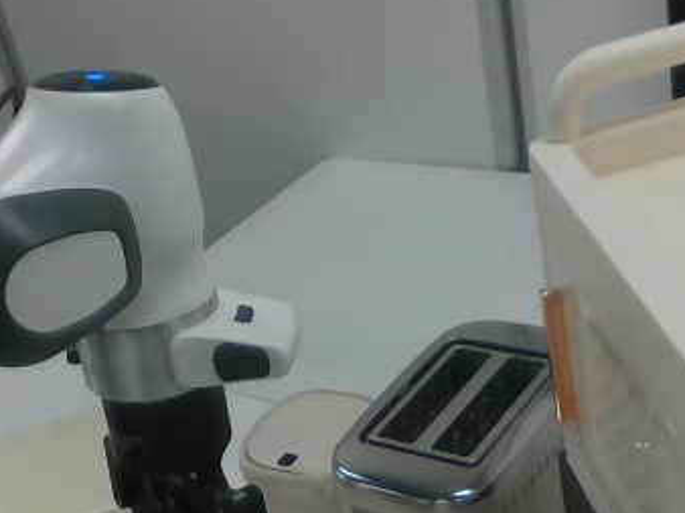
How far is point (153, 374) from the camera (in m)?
0.697
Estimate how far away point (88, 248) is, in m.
0.617
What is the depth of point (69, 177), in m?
0.624
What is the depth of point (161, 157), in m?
0.653
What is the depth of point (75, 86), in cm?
63.5
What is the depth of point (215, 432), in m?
0.740
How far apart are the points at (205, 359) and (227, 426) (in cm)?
6.9
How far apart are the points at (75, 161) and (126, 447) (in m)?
0.187
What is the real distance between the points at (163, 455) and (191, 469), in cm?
2.0
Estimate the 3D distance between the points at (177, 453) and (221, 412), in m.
0.038
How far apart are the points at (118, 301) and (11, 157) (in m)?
0.091
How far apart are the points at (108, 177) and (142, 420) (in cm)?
15.2
